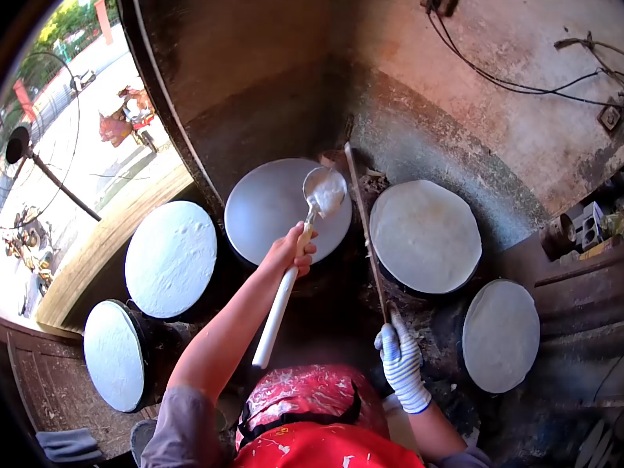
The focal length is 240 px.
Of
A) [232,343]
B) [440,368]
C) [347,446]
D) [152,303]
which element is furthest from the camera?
[440,368]

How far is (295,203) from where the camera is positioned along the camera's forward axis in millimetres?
680

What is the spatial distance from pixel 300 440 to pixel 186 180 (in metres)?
1.27

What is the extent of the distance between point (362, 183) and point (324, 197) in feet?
2.22

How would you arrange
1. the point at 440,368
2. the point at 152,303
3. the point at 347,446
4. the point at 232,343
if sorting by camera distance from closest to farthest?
the point at 347,446 < the point at 232,343 < the point at 152,303 < the point at 440,368

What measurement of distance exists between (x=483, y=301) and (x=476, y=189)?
1.374 ft

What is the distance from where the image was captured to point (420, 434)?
26.2 cm

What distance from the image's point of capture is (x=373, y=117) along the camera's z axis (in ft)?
3.05

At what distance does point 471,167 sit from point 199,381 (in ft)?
3.09

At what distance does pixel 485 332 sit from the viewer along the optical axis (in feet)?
1.69

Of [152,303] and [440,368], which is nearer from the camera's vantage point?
[152,303]

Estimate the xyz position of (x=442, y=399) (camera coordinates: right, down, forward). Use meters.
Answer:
(0.444, 0.591, 0.610)

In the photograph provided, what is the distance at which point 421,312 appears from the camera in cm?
95.5

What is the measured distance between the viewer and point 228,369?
29.9 cm

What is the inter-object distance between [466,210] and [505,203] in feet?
0.58

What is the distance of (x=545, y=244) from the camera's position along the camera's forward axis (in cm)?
146.2

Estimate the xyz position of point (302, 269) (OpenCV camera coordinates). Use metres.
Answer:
(-0.016, 0.058, 0.392)

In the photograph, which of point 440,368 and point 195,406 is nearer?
point 195,406

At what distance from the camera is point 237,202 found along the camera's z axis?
0.70m

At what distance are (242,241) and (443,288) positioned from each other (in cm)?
57.0

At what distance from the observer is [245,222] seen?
2.216 feet

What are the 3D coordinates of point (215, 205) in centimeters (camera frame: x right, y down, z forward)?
(-54.5, -16.1, 127.8)

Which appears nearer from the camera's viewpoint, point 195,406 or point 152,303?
point 195,406
